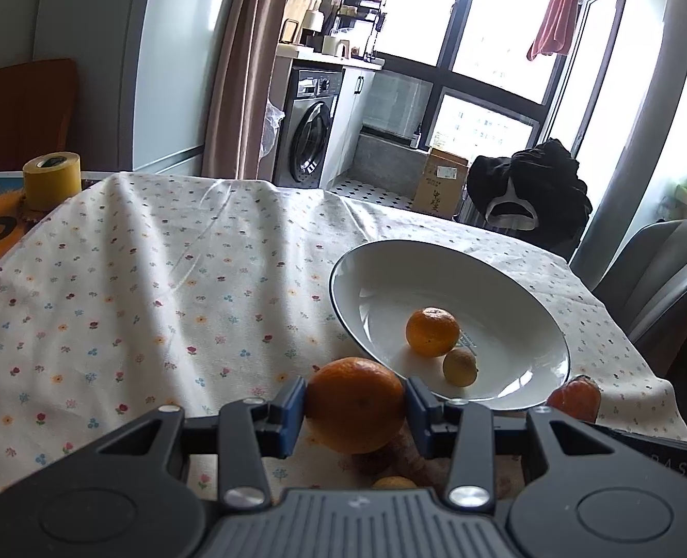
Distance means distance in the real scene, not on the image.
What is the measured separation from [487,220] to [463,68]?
178.3 cm

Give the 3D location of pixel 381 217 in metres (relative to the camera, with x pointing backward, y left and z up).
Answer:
(-0.503, -0.050, 0.082)

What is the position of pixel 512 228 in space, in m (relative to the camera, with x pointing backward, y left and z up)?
(-1.226, -0.582, 0.177)

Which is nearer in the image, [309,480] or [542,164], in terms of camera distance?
[309,480]

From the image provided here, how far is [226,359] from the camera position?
0.819 ft

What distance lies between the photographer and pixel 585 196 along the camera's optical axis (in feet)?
3.533

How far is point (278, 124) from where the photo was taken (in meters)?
1.485

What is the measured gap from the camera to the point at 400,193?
279.6 cm

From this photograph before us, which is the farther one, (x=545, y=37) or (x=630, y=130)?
(x=545, y=37)

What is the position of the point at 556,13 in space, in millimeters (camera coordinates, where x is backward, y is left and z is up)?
(-1466, -1132, 1463)

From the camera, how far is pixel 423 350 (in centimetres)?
27.5

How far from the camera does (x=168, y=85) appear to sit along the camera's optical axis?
0.844m

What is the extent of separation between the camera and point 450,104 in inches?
101.48

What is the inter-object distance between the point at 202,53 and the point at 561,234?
1246mm

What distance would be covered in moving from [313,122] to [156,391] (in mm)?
1809

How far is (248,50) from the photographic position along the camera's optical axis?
1004 millimetres

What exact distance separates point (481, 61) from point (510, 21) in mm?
389

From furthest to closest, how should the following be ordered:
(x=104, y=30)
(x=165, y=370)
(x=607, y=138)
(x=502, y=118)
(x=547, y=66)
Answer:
1. (x=502, y=118)
2. (x=547, y=66)
3. (x=607, y=138)
4. (x=104, y=30)
5. (x=165, y=370)

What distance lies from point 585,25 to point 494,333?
103.77 inches

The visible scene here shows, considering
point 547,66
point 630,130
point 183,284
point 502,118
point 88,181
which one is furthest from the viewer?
point 502,118

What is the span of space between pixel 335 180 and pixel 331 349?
249.5cm

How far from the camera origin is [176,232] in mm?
368

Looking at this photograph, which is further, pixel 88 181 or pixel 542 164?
pixel 542 164
